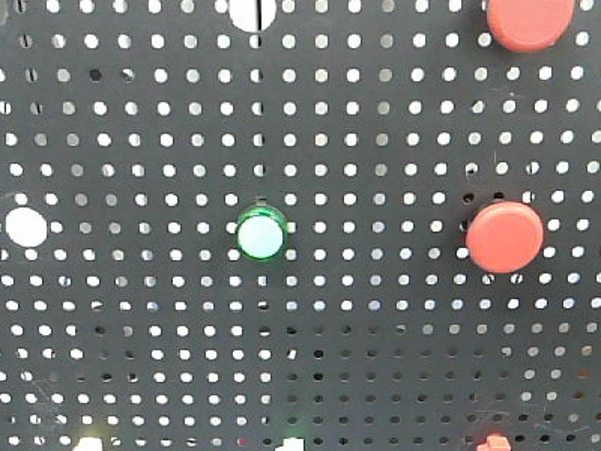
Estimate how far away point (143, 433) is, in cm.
46.0
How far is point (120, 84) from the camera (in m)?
0.367
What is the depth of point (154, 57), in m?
0.361
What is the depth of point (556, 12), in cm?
33.4
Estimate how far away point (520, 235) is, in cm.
37.9
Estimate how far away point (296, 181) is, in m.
0.390
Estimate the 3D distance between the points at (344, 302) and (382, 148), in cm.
8.9
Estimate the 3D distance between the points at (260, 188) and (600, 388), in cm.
24.1
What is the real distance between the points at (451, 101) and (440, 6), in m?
0.045
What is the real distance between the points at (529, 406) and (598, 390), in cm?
4.3
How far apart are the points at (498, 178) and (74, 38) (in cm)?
22.4
